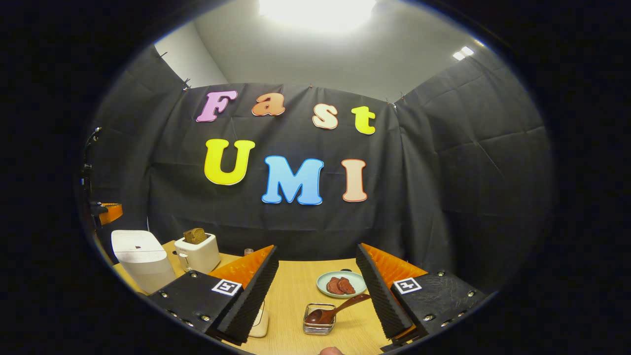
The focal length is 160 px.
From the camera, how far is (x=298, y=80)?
2161mm

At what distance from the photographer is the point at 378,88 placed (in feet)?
6.787

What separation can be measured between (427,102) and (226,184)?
1.549 m

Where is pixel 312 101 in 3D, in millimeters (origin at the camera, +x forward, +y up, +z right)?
(1106, 694, -32)

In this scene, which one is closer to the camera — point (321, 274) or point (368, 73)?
point (321, 274)

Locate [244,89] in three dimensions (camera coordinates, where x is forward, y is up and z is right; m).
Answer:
(0.945, 0.787, -0.551)

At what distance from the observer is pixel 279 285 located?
1.650ft

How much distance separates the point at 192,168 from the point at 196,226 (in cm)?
42.3

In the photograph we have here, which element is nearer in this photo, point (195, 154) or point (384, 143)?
point (195, 154)

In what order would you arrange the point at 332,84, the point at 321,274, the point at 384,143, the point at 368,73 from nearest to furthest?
the point at 321,274
the point at 384,143
the point at 368,73
the point at 332,84

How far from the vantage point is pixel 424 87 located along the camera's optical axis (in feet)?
2.805

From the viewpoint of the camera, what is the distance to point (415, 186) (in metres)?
0.850

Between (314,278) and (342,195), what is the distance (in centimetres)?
58.3

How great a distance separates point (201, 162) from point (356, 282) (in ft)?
3.724

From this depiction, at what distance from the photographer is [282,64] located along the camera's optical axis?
179.2cm

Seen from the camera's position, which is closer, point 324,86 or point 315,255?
point 315,255

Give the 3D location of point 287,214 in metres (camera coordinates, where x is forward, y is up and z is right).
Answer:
(0.914, -0.228, -0.170)

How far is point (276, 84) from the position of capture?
40.35 inches

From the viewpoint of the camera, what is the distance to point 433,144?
0.800 metres

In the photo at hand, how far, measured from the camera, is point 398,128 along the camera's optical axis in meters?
1.096

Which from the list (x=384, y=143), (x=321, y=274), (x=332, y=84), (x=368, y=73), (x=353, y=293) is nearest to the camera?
(x=353, y=293)

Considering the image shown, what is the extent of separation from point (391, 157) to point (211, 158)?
4.012 feet

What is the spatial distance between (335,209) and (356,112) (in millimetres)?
876
